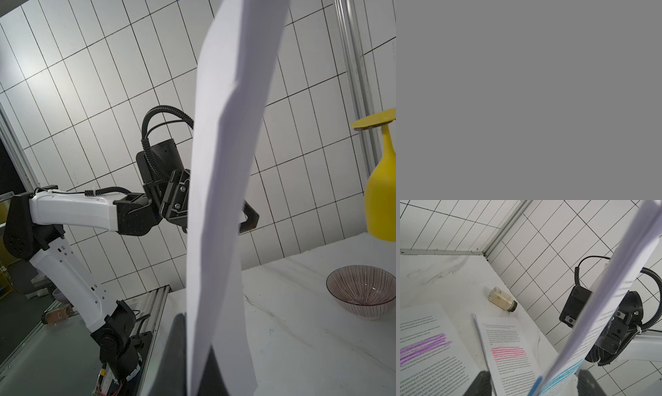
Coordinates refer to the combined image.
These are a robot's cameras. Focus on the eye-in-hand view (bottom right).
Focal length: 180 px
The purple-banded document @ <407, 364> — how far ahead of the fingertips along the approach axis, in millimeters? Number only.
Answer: 181
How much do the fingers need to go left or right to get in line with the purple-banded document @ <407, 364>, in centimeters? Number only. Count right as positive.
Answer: -24.1
